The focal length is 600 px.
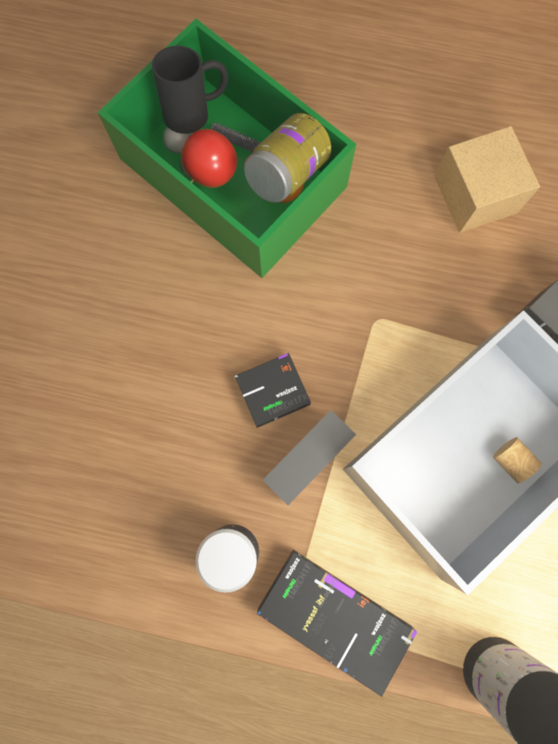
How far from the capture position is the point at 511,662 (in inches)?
27.74

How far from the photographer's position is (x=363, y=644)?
2.538 ft

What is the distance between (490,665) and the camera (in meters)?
0.732

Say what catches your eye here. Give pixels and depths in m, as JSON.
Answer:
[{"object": "box", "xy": [485, 179], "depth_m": 0.850}, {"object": "block", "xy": [309, 457], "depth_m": 0.790}]

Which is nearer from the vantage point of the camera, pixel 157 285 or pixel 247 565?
pixel 247 565

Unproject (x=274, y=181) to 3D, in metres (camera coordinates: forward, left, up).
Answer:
(0.791, 0.006, 0.251)

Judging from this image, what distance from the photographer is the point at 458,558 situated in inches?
32.32

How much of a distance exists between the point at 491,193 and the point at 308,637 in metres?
0.652

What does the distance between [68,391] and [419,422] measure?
0.512 meters

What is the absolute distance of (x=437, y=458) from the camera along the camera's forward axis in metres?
0.855

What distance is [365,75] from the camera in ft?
3.204

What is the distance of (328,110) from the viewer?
96.5 cm

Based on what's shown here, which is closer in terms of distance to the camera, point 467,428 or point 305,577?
point 305,577

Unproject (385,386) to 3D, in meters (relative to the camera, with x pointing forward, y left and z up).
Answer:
(0.878, -0.155, -0.021)

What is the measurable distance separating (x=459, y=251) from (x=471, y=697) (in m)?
0.629

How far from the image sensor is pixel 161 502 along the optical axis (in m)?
0.849

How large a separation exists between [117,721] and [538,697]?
4.495 feet

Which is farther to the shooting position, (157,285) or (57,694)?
(57,694)
